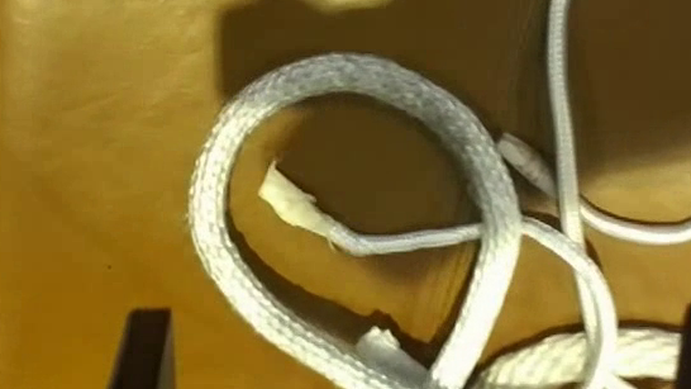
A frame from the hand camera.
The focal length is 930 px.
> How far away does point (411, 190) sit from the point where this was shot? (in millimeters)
348 millimeters.
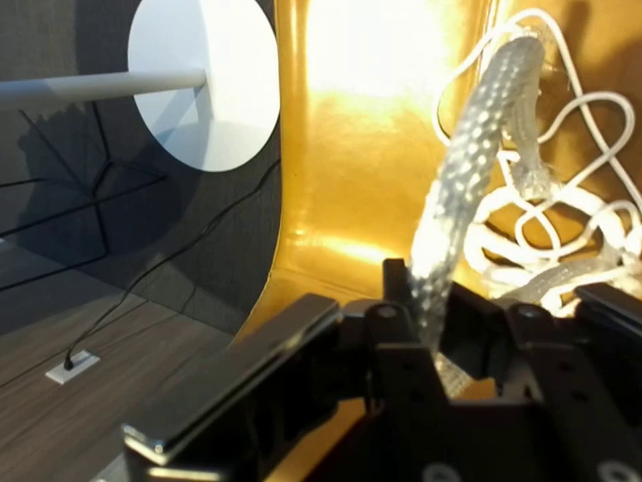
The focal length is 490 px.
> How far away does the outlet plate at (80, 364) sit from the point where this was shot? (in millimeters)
1686 millimeters.
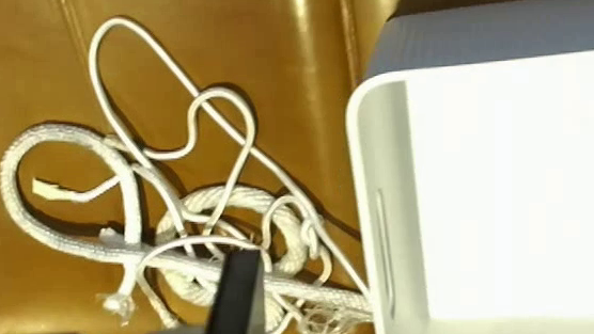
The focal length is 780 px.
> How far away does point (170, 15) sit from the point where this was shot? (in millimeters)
610 millimeters.
